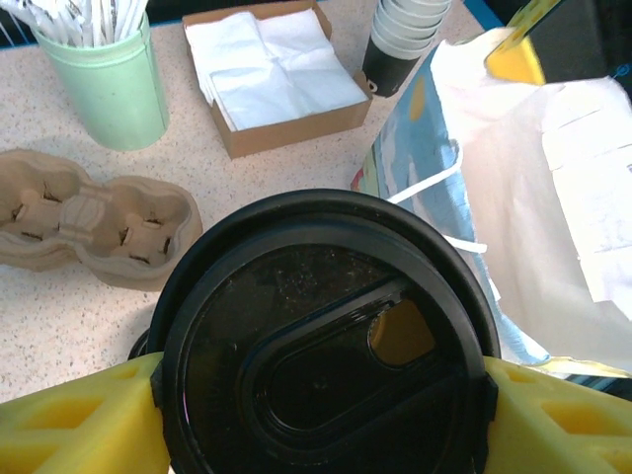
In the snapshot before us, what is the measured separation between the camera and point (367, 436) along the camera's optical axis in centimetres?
7.9

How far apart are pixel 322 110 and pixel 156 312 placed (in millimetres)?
466

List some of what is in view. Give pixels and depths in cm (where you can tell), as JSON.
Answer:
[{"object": "takeout coffee", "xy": [326, 346], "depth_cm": 8.5}, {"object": "bag", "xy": [553, 197]}]

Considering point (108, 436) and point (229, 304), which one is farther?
point (229, 304)

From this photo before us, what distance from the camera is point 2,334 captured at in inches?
15.28

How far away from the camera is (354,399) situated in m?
0.085

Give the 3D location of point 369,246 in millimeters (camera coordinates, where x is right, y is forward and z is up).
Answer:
(11, 80, -2)

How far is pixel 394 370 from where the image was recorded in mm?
85

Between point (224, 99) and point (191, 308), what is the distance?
470mm

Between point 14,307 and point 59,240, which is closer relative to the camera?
point 59,240

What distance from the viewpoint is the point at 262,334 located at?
84mm

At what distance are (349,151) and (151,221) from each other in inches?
11.32

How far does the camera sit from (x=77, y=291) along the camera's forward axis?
41.7 cm

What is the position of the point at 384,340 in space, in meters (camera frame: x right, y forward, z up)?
(0.015, 0.086, -0.023)

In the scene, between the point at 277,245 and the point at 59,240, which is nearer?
the point at 277,245

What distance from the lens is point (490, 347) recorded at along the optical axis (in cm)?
8.9

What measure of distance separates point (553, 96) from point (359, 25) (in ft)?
1.449

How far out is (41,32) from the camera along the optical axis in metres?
0.345
